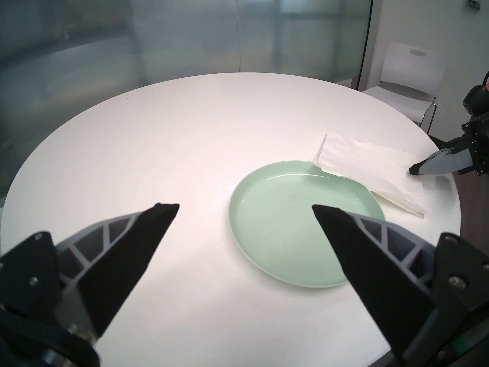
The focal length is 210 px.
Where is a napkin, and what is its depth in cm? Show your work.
Location: (369, 164)
Edge pixels: (324, 140), (423, 189)
Apparent span = √((423 − 324)² + (189 − 140)²) = 110 px
Physical span ≈ 18.7 cm
Distance = focal length × physical span ÷ apparent span = 210 × 18.7 ÷ 110 = 35.7 cm
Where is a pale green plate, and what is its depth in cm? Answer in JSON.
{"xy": [292, 225], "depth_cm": 25.7}
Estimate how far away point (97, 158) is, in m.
0.391
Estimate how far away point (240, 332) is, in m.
0.169
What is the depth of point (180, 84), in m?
0.765
